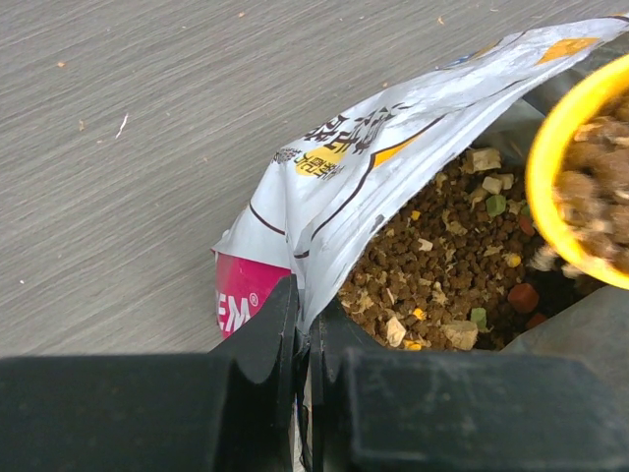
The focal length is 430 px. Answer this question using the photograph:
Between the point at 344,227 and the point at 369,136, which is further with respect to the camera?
the point at 369,136

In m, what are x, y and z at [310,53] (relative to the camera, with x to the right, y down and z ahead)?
(-0.004, -0.179, 0.417)

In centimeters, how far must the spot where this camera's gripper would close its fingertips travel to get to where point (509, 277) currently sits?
21.0

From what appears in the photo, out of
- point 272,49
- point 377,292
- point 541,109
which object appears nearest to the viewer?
point 541,109

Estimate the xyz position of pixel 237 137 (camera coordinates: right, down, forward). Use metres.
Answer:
(-0.072, -0.092, 0.397)

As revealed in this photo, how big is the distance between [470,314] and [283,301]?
0.695ft

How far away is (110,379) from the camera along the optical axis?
33 mm

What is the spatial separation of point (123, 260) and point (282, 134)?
0.602 feet

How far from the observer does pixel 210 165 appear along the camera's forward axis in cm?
39.0

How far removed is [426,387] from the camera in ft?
0.107

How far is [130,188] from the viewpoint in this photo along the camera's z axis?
1.240ft

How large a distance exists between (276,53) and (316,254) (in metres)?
0.352

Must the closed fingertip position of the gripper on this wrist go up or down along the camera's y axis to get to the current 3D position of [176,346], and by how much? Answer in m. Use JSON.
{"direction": "down", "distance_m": 0.077}

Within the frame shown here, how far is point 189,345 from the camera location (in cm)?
36.6

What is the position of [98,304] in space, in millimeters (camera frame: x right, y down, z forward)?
(-186, 59, 362)

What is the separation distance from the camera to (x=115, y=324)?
36.1 centimetres

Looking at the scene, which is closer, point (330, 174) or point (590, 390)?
point (590, 390)

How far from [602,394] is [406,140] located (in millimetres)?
93

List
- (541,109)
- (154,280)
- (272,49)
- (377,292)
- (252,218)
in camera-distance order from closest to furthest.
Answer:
(252,218), (541,109), (377,292), (154,280), (272,49)

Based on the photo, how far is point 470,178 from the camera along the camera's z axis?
0.306 metres

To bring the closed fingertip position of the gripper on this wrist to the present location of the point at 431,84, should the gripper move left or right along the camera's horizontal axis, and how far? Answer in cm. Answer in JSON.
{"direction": "right", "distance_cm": 4.3}

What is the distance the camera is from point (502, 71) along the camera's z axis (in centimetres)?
12.2

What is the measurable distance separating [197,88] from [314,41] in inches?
4.93

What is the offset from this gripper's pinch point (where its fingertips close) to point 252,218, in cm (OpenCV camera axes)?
(-2.0, -2.5, 2.2)

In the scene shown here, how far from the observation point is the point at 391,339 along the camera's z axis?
10.76 inches

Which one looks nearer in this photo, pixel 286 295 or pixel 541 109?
pixel 286 295

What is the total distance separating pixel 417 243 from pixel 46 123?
1.114 feet
